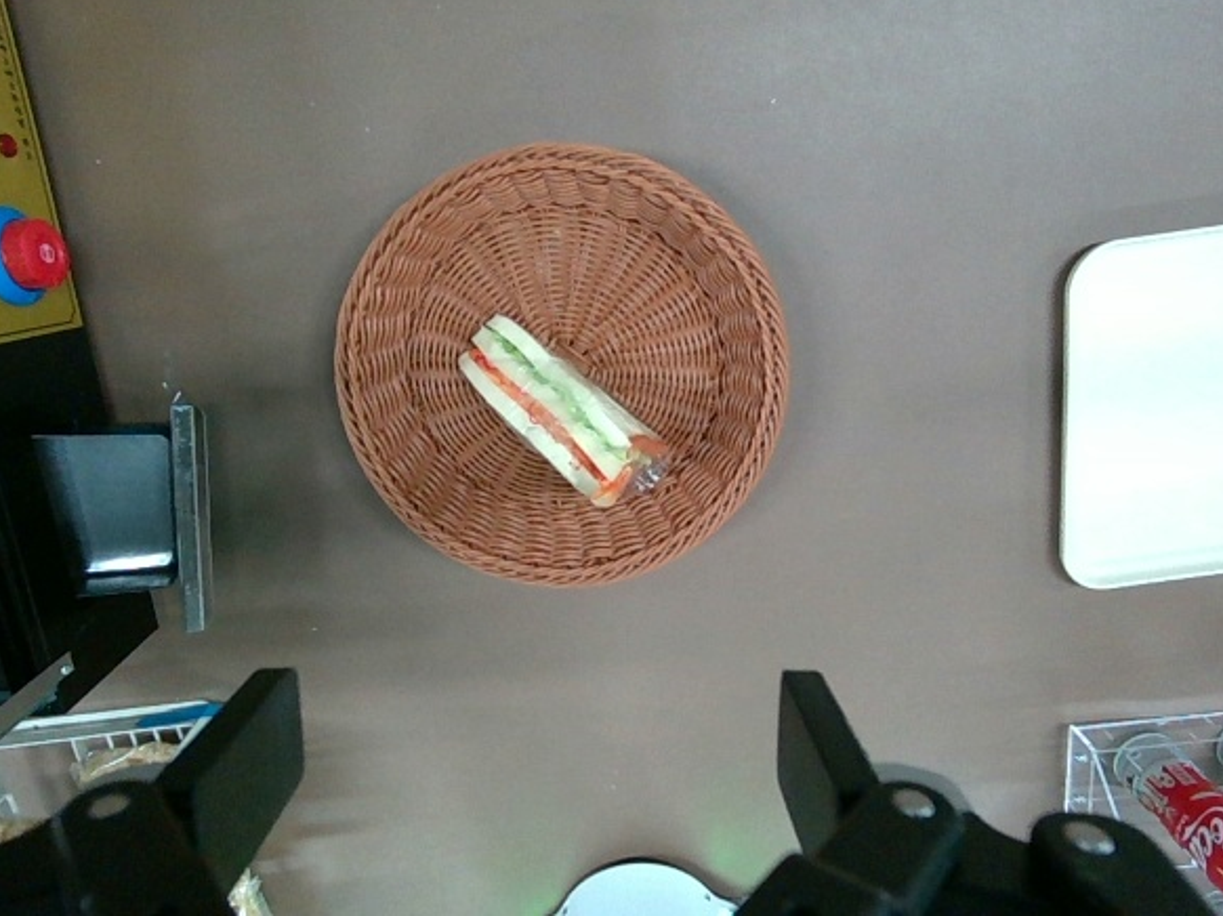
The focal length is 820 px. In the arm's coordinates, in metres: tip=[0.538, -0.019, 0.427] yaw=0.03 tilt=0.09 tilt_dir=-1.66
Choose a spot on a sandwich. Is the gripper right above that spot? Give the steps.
Sandwich: pixel (560, 408)
Where the gripper would land: (591, 347)
Gap right in the image ≈ -0.018 m
Gap up in the image ≈ -0.024 m
Image right, in the arm's axes = (cos(yaw), sin(yaw)) = (cos(0.03), sin(0.03)) = (1.000, 0.030)
Image up, in the arm's axes = (-sin(yaw), cos(yaw)) = (-0.030, 1.000)
Move = gap right × image right + gap up × image up = -0.018 × (1.000, 0.030) + (-0.024) × (-0.030, 1.000) = (-0.017, -0.025) m
Goal = tip + move = (0.538, -0.019) + (-0.017, -0.025) = (0.521, -0.044) m
Distance to move = √((-0.017)² + (-0.025)²) = 0.030 m
Lined up (within 0.02 m)? 0.030 ≥ 0.02, so no
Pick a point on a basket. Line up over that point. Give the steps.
Basket: pixel (423, 244)
Where the gripper would land: (591, 347)
Gap right in the image ≈ -0.106 m
Gap up in the image ≈ 0.071 m
Image right, in the arm's axes = (cos(yaw), sin(yaw)) = (cos(0.03), sin(0.03)) = (1.000, 0.030)
Image up, in the arm's axes = (-sin(yaw), cos(yaw)) = (-0.030, 1.000)
Move = gap right × image right + gap up × image up = -0.106 × (1.000, 0.030) + 0.071 × (-0.030, 1.000) = (-0.108, 0.068) m
Goal = tip + move = (0.538, -0.019) + (-0.108, 0.068) = (0.430, 0.049) m
Distance to move = √((-0.108)² + 0.068²) = 0.128 m
Lined up to begin with (within 0.02 m)? 0.128 ≥ 0.02, so no
